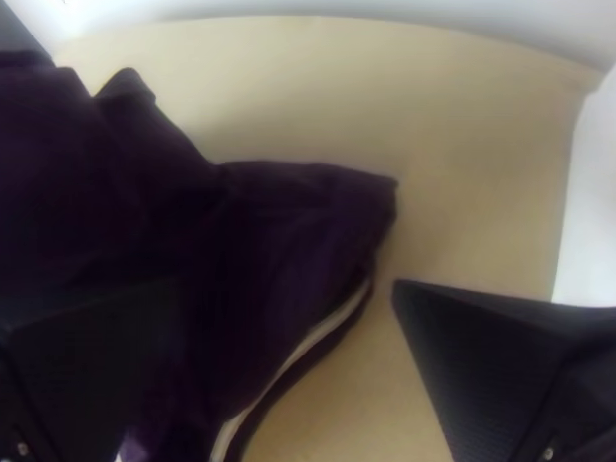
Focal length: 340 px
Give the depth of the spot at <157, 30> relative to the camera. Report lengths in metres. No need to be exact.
around 0.41 m
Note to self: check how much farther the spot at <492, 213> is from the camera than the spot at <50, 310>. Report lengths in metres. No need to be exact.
around 0.15 m
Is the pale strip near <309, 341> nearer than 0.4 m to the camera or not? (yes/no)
yes
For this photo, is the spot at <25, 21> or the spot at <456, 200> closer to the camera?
the spot at <456, 200>
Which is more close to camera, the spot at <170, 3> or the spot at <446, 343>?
the spot at <446, 343>
